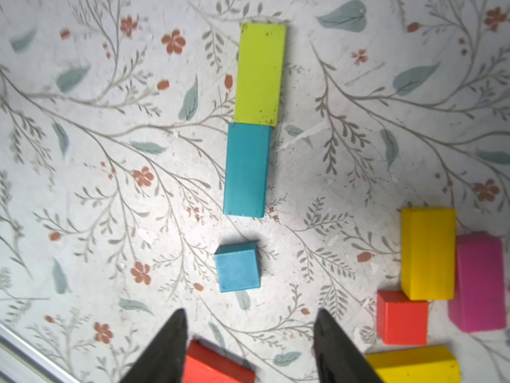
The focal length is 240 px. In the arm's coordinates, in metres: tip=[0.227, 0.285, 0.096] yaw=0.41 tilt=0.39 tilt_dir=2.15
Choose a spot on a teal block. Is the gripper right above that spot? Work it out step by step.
Teal block: pixel (247, 136)
Spot straight below the gripper: (262, 247)
Offset right in the image ≈ -0.010 m
Offset up in the image ≈ 0.076 m
Image right, in the arm's axes = (cos(yaw), sin(yaw)) = (cos(0.41), sin(0.41)) = (0.917, 0.399)
Image up, in the arm's axes = (-sin(yaw), cos(yaw)) = (-0.399, 0.917)
Move = offset right · image right + offset up · image up = -0.010 · (0.917, 0.399) + 0.076 · (-0.399, 0.917) = (-0.039, 0.066) m
Goal = tip + move = (0.227, 0.285) + (-0.039, 0.066) = (0.188, 0.351) m
Length of the move = √((-0.039)² + 0.066²) = 0.077 m
Lined up (within 0.02 m)? 0.077 ≥ 0.02, so no
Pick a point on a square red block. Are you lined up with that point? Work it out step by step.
Square red block: pixel (401, 313)
Spot straight below the gripper: (262, 247)
Offset right in the image ≈ 0.098 m
Offset up in the image ≈ -0.037 m
Image right, in the arm's axes = (cos(yaw), sin(yaw)) = (cos(0.41), sin(0.41)) = (0.917, 0.399)
Image up, in the arm's axes = (-sin(yaw), cos(yaw)) = (-0.399, 0.917)
Move = offset right · image right + offset up · image up = 0.098 · (0.917, 0.399) + (-0.037) · (-0.399, 0.917) = (0.105, 0.005) m
Goal = tip + move = (0.227, 0.285) + (0.105, 0.005) = (0.332, 0.290) m
Length of the move = √(0.105² + 0.005²) = 0.105 m
Lined up (within 0.02 m)? 0.105 ≥ 0.02, so no
